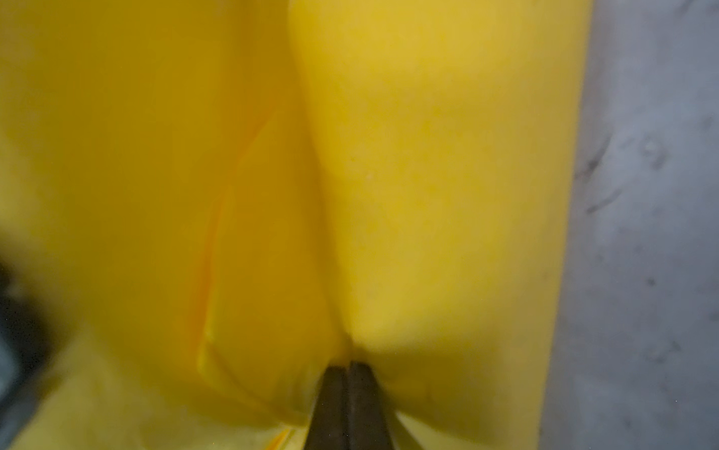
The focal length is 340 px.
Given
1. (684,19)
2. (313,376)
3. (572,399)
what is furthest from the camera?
(313,376)

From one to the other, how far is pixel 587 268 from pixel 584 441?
35mm

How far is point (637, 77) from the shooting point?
5.5 centimetres

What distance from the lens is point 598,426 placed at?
0.243 feet

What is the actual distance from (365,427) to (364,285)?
0.096 feet

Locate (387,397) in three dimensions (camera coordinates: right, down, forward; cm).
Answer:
(0.7, 4.2, 9.5)

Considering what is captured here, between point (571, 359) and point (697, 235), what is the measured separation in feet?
0.102

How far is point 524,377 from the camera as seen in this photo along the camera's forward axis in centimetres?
8.3

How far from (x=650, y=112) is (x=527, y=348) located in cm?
5.0

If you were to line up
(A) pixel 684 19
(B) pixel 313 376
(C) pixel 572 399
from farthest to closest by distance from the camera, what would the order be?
(B) pixel 313 376 > (C) pixel 572 399 > (A) pixel 684 19

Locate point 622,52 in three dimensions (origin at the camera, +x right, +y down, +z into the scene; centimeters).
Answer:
(4.3, -2.6, 5.5)

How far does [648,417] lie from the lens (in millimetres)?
68

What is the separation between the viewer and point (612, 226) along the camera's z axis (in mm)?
63

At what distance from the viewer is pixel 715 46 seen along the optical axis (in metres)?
0.049

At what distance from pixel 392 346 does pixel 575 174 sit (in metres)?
0.056

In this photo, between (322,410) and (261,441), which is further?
(261,441)

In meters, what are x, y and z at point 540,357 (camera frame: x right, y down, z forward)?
(0.040, 0.027, 0.080)

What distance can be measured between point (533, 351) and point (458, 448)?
1.27 inches

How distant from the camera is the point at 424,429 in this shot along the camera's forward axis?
94mm

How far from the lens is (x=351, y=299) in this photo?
0.094 meters

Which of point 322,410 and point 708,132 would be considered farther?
point 322,410

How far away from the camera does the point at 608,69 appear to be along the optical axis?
0.186 feet
